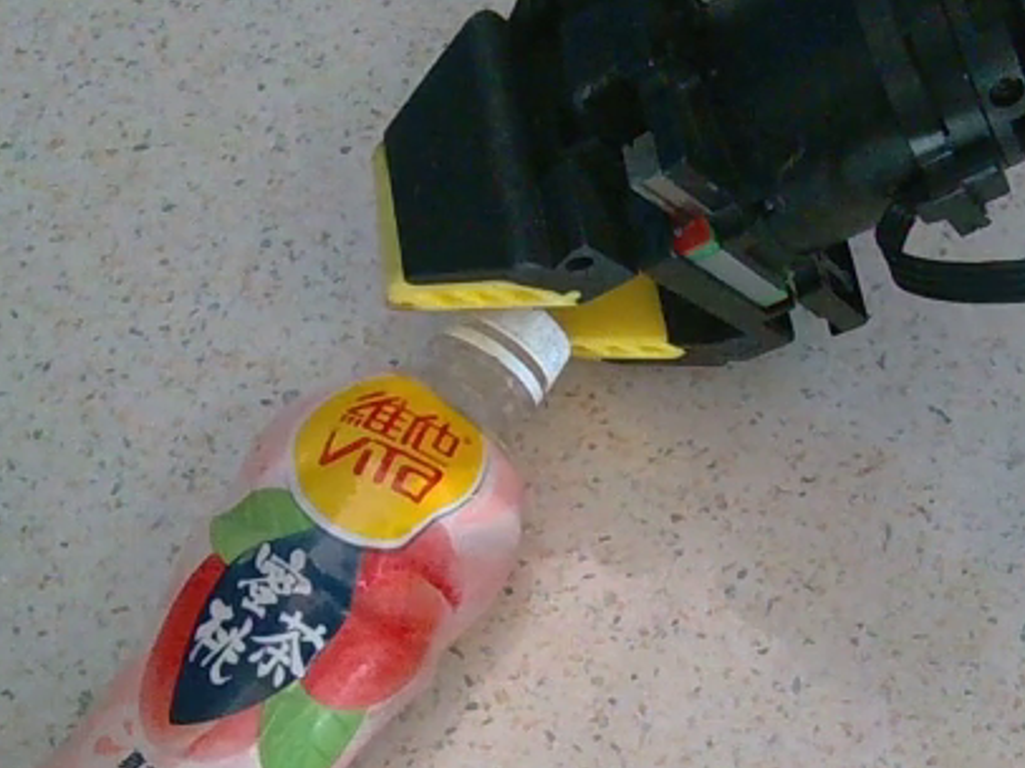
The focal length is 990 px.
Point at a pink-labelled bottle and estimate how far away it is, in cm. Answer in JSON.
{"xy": [364, 544], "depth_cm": 20.7}
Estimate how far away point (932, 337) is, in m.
0.304
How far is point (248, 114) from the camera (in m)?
0.324
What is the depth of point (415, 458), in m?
0.215
